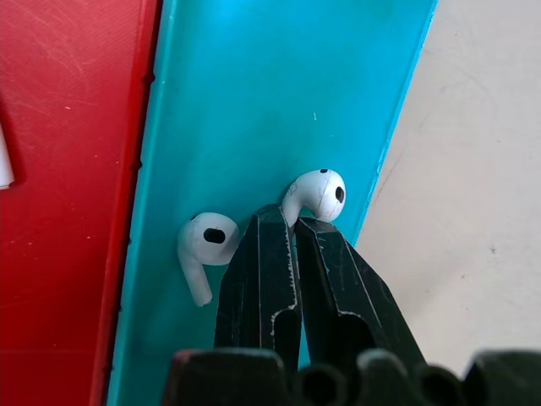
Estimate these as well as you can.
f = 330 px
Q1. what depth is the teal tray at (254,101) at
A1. 3.8 inches.

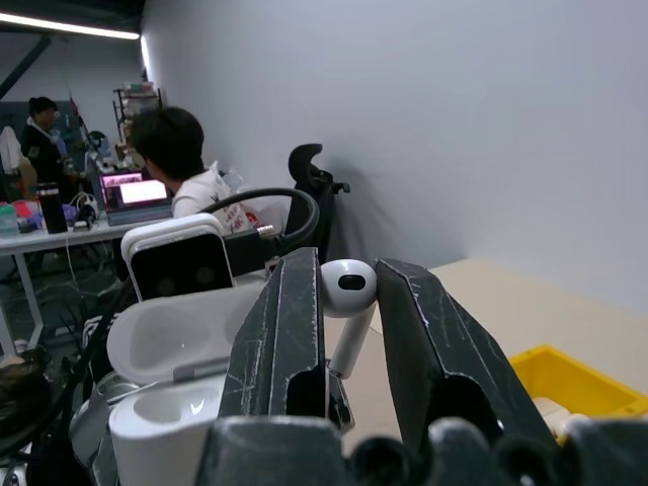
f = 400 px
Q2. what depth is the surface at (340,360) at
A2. 4.8 inches.

